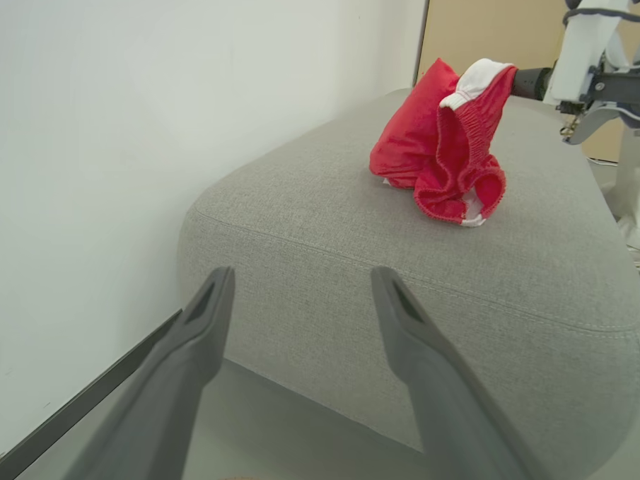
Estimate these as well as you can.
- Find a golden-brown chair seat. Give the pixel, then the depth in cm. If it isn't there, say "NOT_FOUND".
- NOT_FOUND
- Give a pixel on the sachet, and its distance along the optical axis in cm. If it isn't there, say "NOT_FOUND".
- NOT_FOUND
- the point at (399, 401) vs the point at (203, 120), which is further away
- The point at (203, 120)
- Is the seat seen at (423, 281) more remote from the camera than the point at (244, 431)? Yes or no? If it isn't there, say "NOT_FOUND".
- No
